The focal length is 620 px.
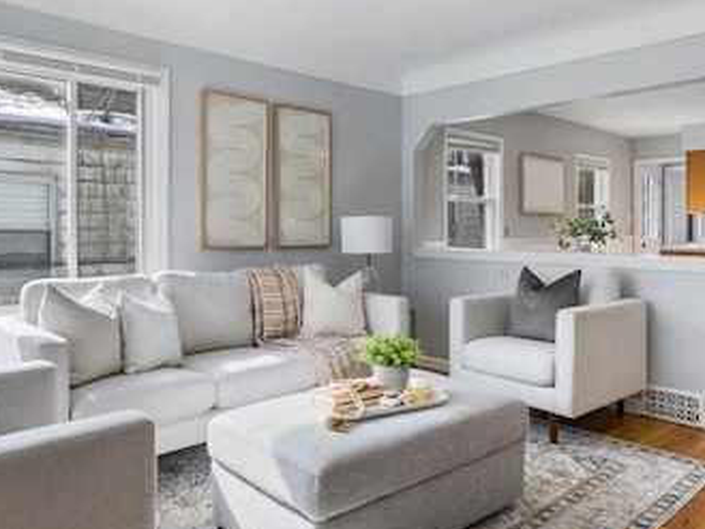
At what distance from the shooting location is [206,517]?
2.45 meters

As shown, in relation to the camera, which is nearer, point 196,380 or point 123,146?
point 196,380

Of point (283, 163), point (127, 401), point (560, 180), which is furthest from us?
point (560, 180)

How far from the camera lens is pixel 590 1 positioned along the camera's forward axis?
329 centimetres

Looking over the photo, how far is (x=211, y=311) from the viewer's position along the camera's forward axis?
3.50m

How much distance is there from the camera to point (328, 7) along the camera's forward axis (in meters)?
3.45

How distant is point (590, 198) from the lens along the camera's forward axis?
7526 mm

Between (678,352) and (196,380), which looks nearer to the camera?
(196,380)

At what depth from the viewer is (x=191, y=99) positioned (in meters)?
3.87

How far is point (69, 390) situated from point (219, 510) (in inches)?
35.3

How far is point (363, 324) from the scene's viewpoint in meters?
3.84

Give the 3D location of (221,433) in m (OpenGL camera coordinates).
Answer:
(-0.44, -0.57, -2.16)

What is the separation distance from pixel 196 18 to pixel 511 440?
2907mm

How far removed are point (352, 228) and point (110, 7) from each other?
198 centimetres

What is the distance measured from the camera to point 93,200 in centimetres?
360

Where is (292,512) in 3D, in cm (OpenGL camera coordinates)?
(-18, -74, -191)

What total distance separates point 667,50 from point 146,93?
308 cm

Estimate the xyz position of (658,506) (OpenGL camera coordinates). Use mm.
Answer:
(1232, -965, -2517)

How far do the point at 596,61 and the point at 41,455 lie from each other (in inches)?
145

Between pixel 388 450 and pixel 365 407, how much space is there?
0.28m

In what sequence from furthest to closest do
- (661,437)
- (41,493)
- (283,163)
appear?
(283,163)
(661,437)
(41,493)

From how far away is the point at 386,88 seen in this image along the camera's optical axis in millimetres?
4918

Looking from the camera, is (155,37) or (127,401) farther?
(155,37)
